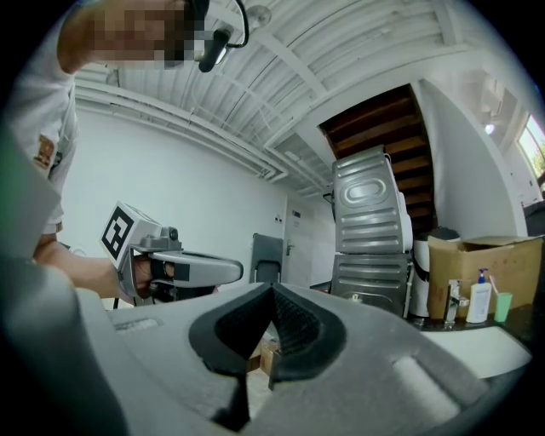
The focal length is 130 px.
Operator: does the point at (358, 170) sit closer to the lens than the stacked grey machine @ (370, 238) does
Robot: no
